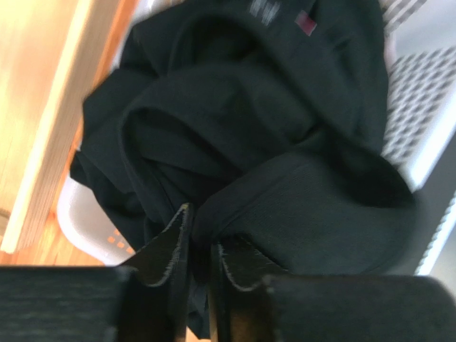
### Taking the black garment at (234,115) as the fixed target, in which direction, right or left, must the laundry basket at (443,31) travel within the frame?
left

### In camera depth, does carrying the black garment at (234,115) to the laundry basket at (443,31) take it farther from the lens or closer to the lens?
farther

### The laundry basket at (443,31) won't move. To reach it, does the black garment at (234,115) go up or down in the image?
up

